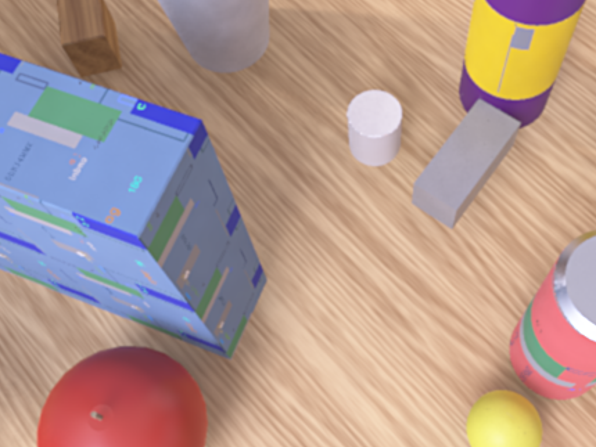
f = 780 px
### Please compute the straight-line distance between the ball @ [503, 429] and the block @ [465, 163]. No need to be exact. Use a full sentence.
Taking depth into account, the ball @ [503, 429] and the block @ [465, 163] are 157 mm apart.

### Give me the depth of the spot at pixel [208, 25]. No need to be exact. Use a full sentence.
From the lens, the spot at pixel [208, 25] is about 480 mm away.

### The cylinder @ [374, 128] and the spot at pixel [542, 97]: distance? No need to be exact. Use a full sentence.
Taking depth into account, the cylinder @ [374, 128] and the spot at pixel [542, 97] are 109 mm apart.

### I'd like to know the distance between the spot at pixel [104, 61] and the spot at pixel [586, 281]. No need to be exact. Use a full sentence.
The vector from the spot at pixel [104, 61] to the spot at pixel [586, 281] has a length of 360 mm.

### Depth reading at the cylinder @ [374, 128]? No need to be exact. Use a full sentence.
Seen from the camera, the cylinder @ [374, 128] lies at a depth of 469 mm.

### Give me the range from the camera to the ball @ [503, 429]. No need to be exact. Use a full sentence.
The camera's distance to the ball @ [503, 429] comes out to 397 mm.

### Camera-wise, the block @ [465, 163] or the spot at pixel [555, 8], which is closer? Use a full sentence.
Of the block @ [465, 163] and the spot at pixel [555, 8], nearest the camera position is the spot at pixel [555, 8].

